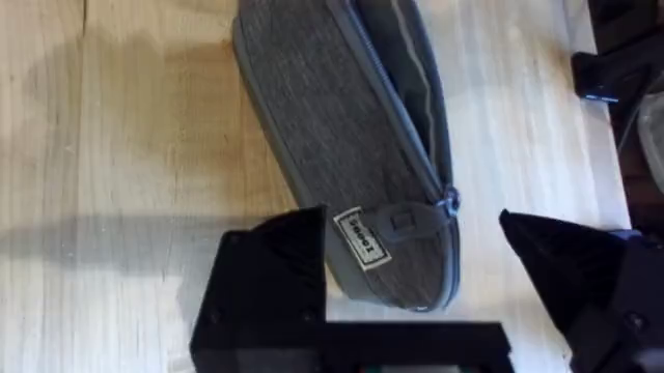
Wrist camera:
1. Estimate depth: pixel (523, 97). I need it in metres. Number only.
0.341
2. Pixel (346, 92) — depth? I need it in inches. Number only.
7.5
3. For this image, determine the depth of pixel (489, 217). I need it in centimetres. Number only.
30.7
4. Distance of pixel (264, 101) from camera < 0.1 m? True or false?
False.
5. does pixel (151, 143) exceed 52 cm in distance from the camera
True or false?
False.
